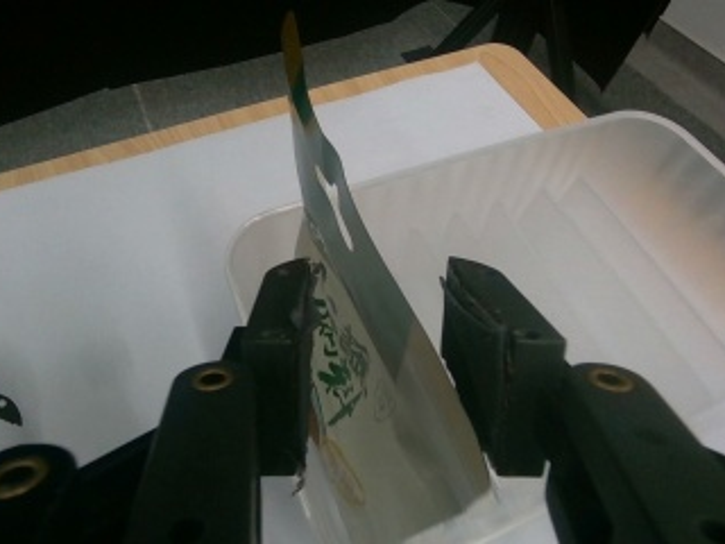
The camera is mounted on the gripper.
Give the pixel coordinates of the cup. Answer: No cup visible.
